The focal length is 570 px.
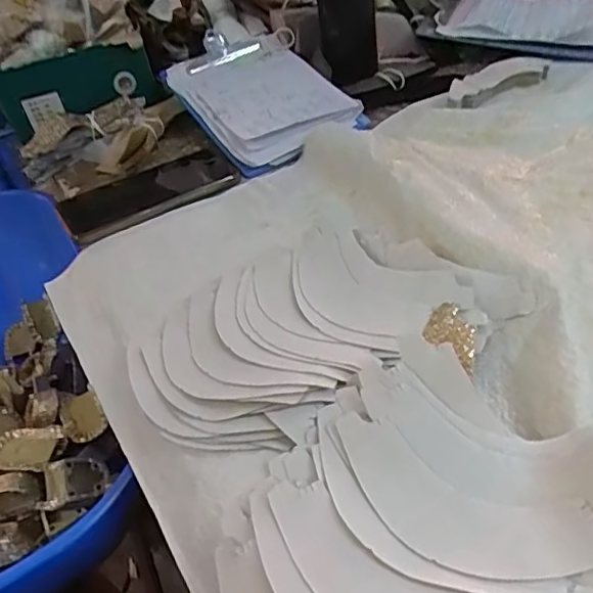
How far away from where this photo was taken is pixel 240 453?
1.021 feet

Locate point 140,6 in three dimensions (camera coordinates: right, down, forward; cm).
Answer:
(-19.5, -36.2, 71.1)

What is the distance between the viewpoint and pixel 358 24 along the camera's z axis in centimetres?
68.3

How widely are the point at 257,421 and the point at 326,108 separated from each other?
40.8 cm

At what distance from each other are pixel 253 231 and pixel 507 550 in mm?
297

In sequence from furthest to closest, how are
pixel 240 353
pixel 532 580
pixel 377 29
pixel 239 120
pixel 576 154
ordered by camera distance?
1. pixel 377 29
2. pixel 239 120
3. pixel 576 154
4. pixel 240 353
5. pixel 532 580

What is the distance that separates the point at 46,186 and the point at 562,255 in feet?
1.750

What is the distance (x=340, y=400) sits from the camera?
30.6 centimetres

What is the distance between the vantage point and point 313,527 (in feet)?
0.871

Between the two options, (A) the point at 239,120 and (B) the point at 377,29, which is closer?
(A) the point at 239,120

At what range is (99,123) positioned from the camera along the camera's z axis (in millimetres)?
637

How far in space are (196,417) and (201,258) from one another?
0.154 meters

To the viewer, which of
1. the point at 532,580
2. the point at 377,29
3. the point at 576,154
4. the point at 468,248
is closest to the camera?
the point at 532,580

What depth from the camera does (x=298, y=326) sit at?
0.349 meters

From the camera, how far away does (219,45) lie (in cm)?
70.5

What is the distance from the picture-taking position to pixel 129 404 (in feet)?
1.320

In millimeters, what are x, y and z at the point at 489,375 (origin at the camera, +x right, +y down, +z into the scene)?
(110, 45, 325)

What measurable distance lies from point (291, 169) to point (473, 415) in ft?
1.113

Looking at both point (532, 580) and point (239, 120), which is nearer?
point (532, 580)

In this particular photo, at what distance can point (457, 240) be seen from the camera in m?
0.387

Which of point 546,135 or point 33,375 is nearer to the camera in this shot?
point 546,135

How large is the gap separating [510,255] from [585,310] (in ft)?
0.196

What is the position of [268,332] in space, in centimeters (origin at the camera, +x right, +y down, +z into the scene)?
(-1.7, 2.2, 34.8)
